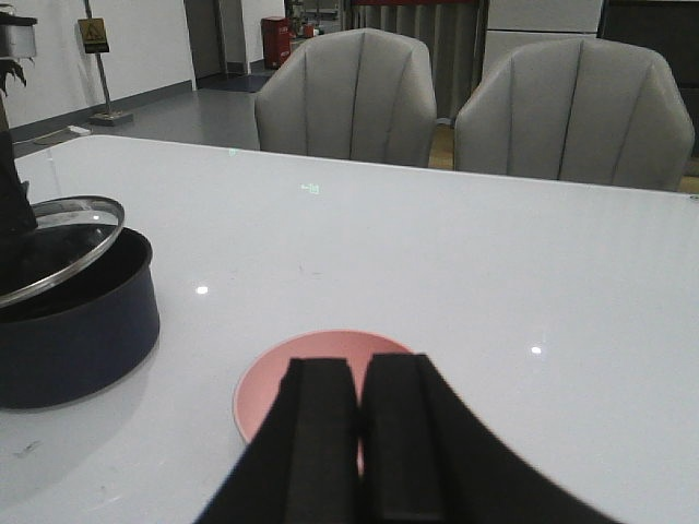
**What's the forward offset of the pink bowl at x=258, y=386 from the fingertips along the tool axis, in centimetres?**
22.2 cm

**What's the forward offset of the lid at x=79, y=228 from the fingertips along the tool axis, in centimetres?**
33.8 cm

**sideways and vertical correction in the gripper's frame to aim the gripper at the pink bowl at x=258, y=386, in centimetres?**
Left: 6.7 cm, then down: 15.2 cm

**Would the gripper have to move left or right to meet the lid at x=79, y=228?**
Left

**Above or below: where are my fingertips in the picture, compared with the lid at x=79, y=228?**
Below

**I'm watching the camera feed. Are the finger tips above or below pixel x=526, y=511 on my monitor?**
Above

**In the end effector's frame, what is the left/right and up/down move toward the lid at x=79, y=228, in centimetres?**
Left: 23.3 cm, then down: 7.4 cm

